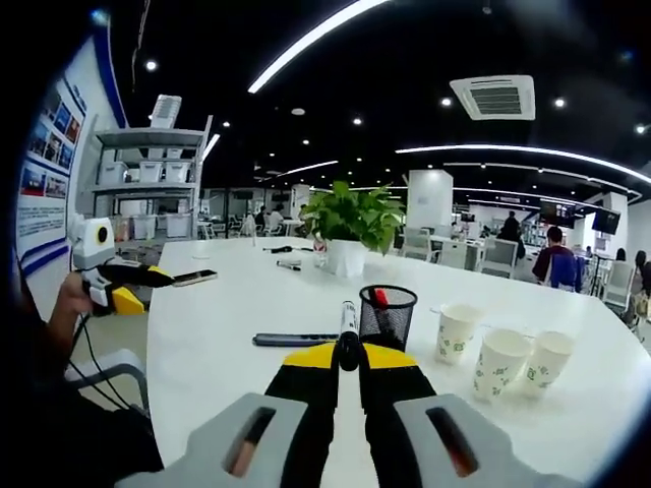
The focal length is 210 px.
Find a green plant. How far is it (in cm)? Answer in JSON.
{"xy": [344, 214], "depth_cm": 68.9}
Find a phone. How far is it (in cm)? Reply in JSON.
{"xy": [204, 275], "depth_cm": 57.4}
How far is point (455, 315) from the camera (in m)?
0.284
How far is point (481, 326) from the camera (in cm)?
37.8
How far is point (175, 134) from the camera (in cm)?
145.8
